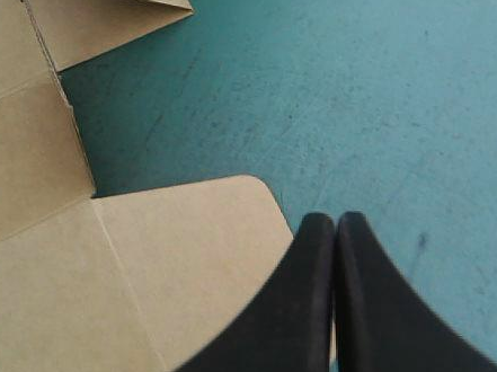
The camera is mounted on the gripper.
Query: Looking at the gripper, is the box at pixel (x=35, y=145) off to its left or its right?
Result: left
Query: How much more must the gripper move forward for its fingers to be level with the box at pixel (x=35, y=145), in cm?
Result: approx. 23.5 centimetres
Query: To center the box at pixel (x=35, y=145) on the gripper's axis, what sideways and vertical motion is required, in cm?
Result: left: 19.5 centimetres, down: 8.3 centimetres
